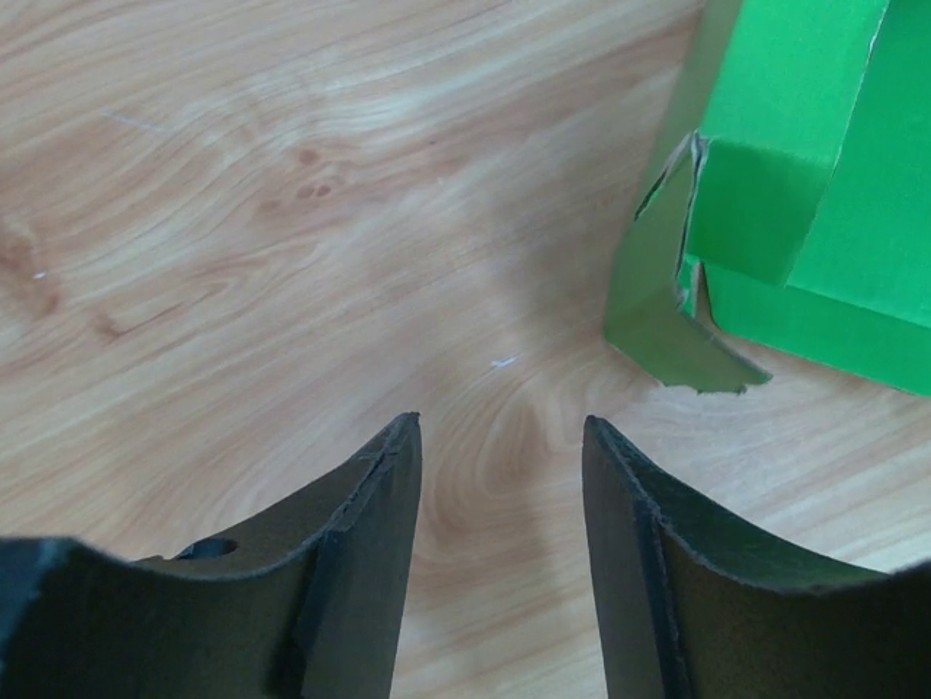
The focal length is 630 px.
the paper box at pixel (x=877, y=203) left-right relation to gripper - Right
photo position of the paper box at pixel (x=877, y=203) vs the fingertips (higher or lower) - Higher
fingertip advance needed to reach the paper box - 4.7 centimetres
